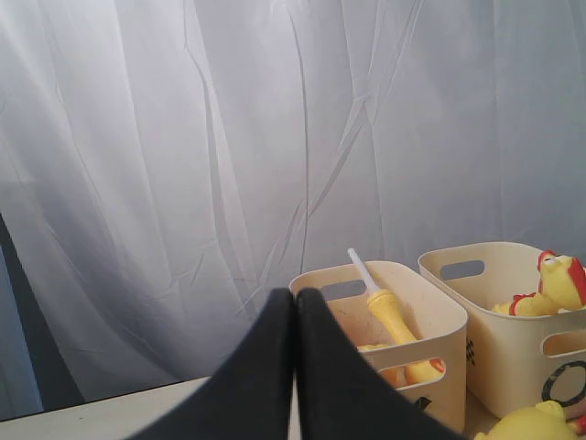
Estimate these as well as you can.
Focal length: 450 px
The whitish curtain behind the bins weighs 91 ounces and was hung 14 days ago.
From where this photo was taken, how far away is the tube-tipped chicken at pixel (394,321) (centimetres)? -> 61.7
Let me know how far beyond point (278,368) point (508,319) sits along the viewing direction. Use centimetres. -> 42.4
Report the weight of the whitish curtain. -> The whitish curtain weighs 91 ounces.
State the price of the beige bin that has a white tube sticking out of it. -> The photo doesn't show what the bin cost, so I can't tell.
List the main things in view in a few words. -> Beige bins, yellow and red toys, white tube, pale table, whitish curtain, dark gripper.
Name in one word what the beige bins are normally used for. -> Storage
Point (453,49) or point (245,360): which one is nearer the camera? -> point (245,360)
